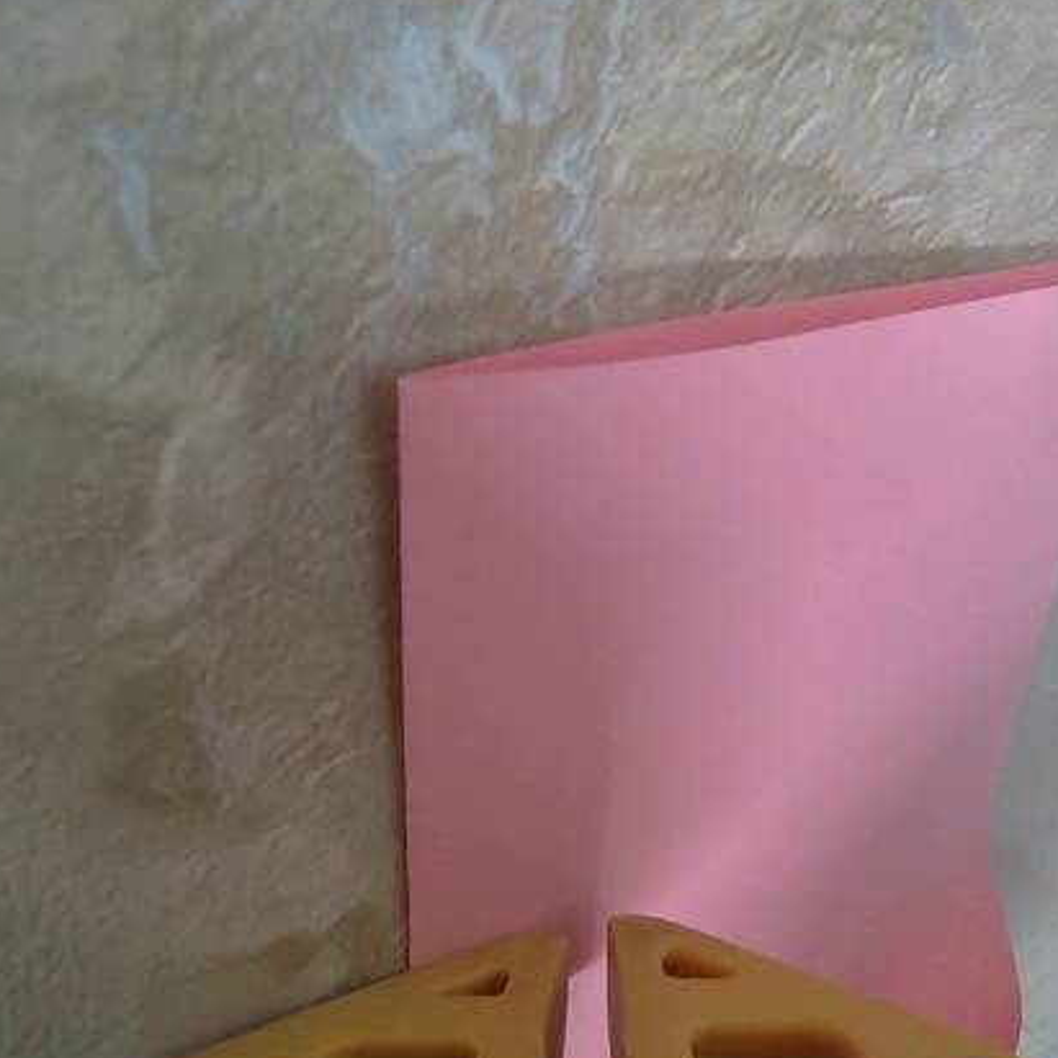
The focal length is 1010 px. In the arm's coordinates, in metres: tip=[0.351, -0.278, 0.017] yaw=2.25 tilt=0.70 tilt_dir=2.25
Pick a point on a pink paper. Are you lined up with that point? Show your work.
Pink paper: pixel (734, 562)
Where the gripper would land, going straight down: (570, 958)
Error right in the picture ≈ 0.015 m
Error up in the picture ≈ 0.036 m
Picture right, in the arm's axes = (cos(yaw), sin(yaw)) = (cos(2.25), sin(2.25)) = (-0.628, 0.778)
Picture up, in the arm's axes = (-sin(yaw), cos(yaw)) = (-0.778, -0.628)
Move = error right · picture right + error up · picture up = 0.015 · (-0.628, 0.778) + 0.036 · (-0.778, -0.628) = (-0.037, -0.011) m
Goal = tip + move = (0.351, -0.278) + (-0.037, -0.011) = (0.314, -0.289) m
Length of the move = √((-0.037)² + (-0.011)²) = 0.039 m
Lined up (within 0.02 m)? 0.039 ≥ 0.02, so no
